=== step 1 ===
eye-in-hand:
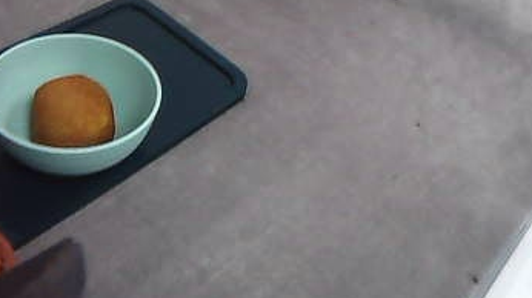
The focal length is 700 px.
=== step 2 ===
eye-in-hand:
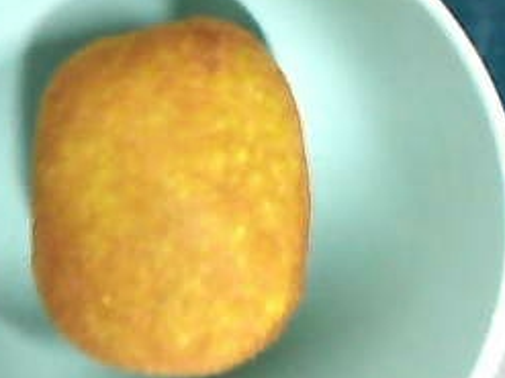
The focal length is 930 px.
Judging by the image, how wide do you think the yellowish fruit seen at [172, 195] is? A grasp on the yellowish fruit seen at [172, 195] requires a jaw opening of about 2 in.
